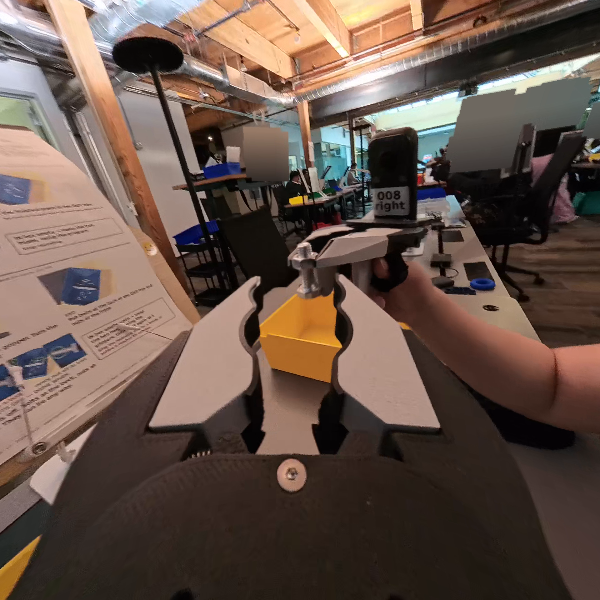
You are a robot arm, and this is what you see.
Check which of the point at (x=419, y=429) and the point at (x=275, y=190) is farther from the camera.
The point at (x=275, y=190).
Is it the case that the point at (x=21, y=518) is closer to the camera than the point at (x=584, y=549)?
Nope.
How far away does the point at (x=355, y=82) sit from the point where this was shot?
About 4.888 meters.
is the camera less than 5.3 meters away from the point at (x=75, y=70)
Yep.
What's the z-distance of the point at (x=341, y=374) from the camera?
About 0.076 meters.
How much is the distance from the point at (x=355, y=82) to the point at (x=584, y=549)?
About 6.494 meters.
